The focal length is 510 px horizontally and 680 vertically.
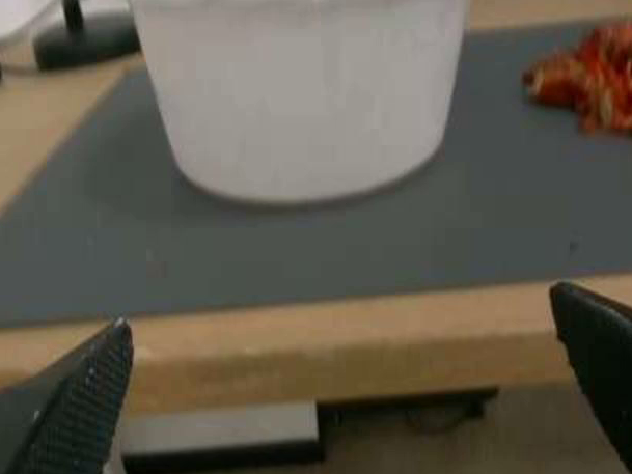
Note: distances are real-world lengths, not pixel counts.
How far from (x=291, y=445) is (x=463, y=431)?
16.18 inches

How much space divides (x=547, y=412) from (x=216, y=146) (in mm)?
1182

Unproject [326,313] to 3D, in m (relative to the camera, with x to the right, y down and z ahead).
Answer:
(0.005, 0.026, 0.231)

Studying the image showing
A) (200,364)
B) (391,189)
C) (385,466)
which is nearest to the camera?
(200,364)

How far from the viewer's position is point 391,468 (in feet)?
3.712

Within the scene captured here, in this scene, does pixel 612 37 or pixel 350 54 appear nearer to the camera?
pixel 350 54

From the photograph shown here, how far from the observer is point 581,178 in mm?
298

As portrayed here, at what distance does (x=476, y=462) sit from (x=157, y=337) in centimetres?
107.5

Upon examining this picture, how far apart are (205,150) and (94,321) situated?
105mm

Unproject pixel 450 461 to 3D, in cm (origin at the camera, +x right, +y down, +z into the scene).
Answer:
(30.5, 38.2, 115.1)

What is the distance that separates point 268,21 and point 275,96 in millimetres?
30

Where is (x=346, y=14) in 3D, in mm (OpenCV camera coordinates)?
(15, -83, 262)

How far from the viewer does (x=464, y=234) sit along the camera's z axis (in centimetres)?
26.4

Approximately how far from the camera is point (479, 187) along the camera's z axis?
0.298 m

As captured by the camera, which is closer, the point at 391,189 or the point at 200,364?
the point at 200,364

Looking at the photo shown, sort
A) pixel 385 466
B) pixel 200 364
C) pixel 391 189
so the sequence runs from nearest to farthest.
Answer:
pixel 200 364 → pixel 391 189 → pixel 385 466

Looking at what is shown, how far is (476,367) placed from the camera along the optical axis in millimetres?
222

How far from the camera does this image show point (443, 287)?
23.7cm

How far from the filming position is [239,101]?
0.923ft

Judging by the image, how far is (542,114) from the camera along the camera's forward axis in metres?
0.372

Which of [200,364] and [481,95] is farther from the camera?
[481,95]

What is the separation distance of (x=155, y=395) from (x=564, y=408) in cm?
126.0

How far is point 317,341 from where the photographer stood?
8.62 inches
